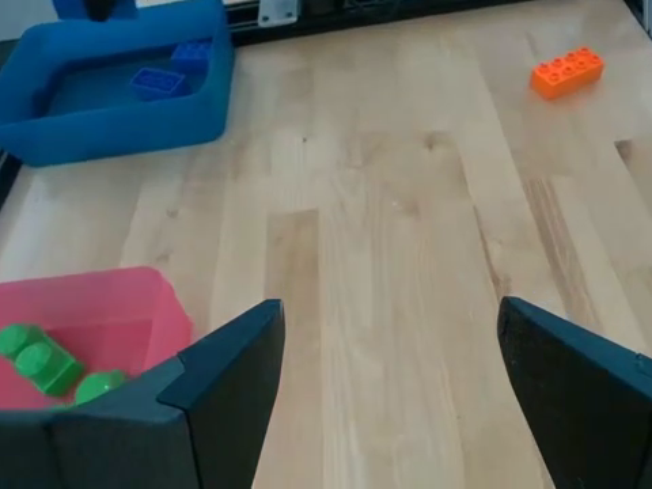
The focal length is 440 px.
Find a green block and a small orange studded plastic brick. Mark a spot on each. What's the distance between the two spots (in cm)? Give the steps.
Green block: at (46, 366), depth ≈ 32.7 cm
Small orange studded plastic brick: at (569, 72), depth ≈ 43.8 cm
Offset in the image plane ≈ 52.0 cm
Depth offset = 43.8 - 32.7 = 11.1 cm
Distance = √(offset in the image plane² + depth offset²) = √(52.0² + 11.1²) = 53.2 cm
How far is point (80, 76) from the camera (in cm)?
57.8
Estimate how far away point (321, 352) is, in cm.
34.1
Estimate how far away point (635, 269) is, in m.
0.342
